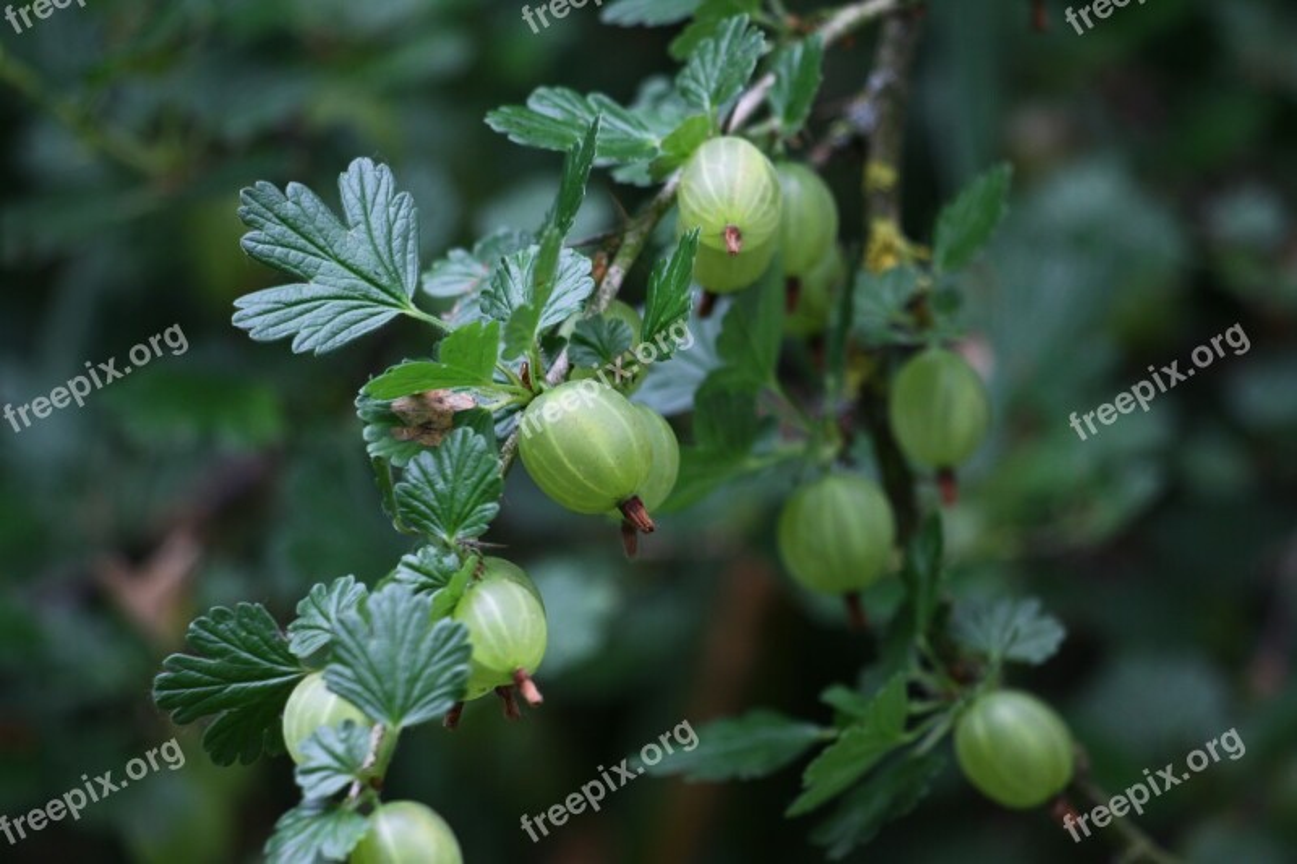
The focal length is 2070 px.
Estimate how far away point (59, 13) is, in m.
0.497
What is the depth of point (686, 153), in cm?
28.7
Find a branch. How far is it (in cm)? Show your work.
Pixel: (889, 237)
Endpoints: (889, 18), (898, 538)
Span in pixels = √((898 - 889)² + (538 - 18)²) = 520 px
Physical span ≈ 8.9 cm
Distance = focal length × physical span / span in pixels = 2070 × 8.9 / 520 = 35.4 cm
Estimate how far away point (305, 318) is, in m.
0.278
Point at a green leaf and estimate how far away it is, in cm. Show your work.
Pixel: (331, 260)
Endpoints: (250, 333), (407, 193)
Span in pixels = √((407 - 250)² + (333 - 193)²) = 210 px
Physical span ≈ 2.8 cm
Distance = focal length × physical span / span in pixels = 2070 × 2.8 / 210 = 27.6 cm
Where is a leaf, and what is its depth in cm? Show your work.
Pixel: (553, 243)
Endpoints: (514, 355), (597, 115)
Span in pixels = √((597 - 514)² + (355 - 115)²) = 254 px
Physical span ≈ 3.1 cm
Distance = focal length × physical span / span in pixels = 2070 × 3.1 / 254 = 25.3 cm
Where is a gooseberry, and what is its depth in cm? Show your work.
Pixel: (1014, 749)
Endpoints: (968, 707), (1061, 790)
Span in pixels = √((1061 - 968)² + (790 - 707)²) = 125 px
Physical span ≈ 1.9 cm
Distance = focal length × physical span / span in pixels = 2070 × 1.9 / 125 = 31.5 cm
